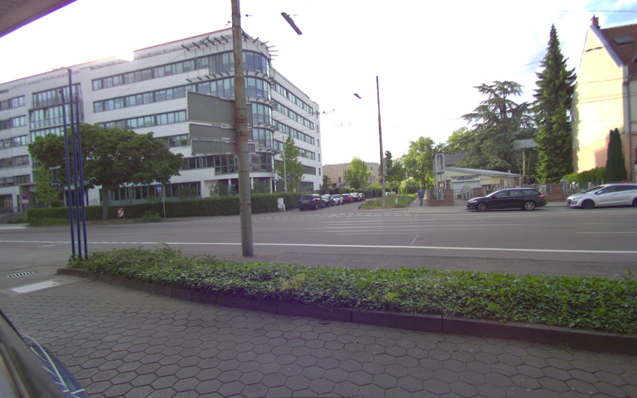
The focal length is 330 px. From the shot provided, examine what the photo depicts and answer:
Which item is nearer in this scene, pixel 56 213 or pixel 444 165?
pixel 444 165

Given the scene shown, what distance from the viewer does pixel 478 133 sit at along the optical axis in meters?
74.6

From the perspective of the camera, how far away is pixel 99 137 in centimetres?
2931

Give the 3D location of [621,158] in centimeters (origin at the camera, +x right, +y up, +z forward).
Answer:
(2432, 304, 2618)

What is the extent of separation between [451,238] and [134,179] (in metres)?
27.7

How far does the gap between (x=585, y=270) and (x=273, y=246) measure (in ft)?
28.3

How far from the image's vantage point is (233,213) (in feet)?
106

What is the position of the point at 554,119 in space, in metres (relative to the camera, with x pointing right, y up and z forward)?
(27.13, 8.60, 37.34)

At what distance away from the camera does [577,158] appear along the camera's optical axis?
36390 millimetres

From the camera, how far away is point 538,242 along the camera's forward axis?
9644mm

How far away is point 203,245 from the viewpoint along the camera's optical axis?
1327cm

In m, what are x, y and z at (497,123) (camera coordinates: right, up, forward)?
(39.72, 15.70, 71.59)

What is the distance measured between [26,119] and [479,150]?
8802 centimetres

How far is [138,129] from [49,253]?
36566mm

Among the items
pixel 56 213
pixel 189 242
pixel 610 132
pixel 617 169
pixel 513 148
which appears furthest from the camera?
pixel 513 148

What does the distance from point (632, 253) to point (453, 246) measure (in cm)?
394

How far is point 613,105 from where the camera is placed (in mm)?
28066

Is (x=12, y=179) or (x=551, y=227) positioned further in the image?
(x=12, y=179)

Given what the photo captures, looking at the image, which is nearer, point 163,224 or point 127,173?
point 163,224

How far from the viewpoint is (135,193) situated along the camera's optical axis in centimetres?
4634

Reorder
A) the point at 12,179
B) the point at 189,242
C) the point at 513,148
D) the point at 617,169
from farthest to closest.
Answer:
the point at 513,148
the point at 12,179
the point at 617,169
the point at 189,242

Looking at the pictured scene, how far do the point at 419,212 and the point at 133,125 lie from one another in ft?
134

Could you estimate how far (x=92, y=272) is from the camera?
275 inches
